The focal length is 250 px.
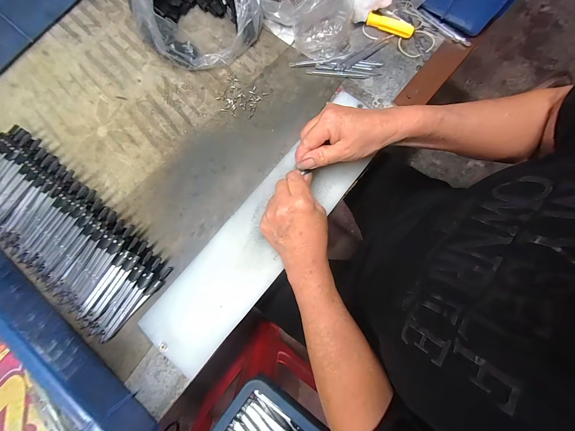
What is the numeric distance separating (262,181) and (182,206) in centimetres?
11.2

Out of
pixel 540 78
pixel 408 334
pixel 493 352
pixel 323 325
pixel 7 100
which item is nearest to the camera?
pixel 493 352

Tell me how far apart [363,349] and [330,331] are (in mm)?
39

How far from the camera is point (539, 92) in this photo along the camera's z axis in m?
0.264

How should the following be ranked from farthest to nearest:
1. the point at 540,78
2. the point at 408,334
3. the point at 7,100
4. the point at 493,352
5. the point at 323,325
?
the point at 540,78 → the point at 7,100 → the point at 323,325 → the point at 408,334 → the point at 493,352

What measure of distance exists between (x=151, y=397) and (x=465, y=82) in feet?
4.494

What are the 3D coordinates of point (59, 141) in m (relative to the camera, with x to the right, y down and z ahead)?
(-0.317, -0.103, 0.350)

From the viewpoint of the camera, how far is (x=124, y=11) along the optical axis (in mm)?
389

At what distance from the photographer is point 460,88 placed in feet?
3.342

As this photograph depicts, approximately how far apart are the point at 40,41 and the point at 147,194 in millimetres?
299

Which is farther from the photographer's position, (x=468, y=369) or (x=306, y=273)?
(x=306, y=273)

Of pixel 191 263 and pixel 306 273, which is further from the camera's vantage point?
pixel 191 263

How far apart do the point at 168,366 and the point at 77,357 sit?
0.100 m

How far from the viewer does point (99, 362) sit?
0.292m

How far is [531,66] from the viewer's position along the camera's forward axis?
1012 mm

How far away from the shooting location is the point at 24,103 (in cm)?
35.8

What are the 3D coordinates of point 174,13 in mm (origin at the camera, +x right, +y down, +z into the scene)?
(-169, -302, 377)

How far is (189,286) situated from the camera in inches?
12.23

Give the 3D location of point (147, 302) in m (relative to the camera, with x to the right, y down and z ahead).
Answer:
(-0.168, 0.105, 0.302)

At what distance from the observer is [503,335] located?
0.159 meters

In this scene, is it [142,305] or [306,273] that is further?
[142,305]

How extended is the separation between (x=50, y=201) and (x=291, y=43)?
38.8 cm

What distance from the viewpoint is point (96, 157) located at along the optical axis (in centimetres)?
34.6
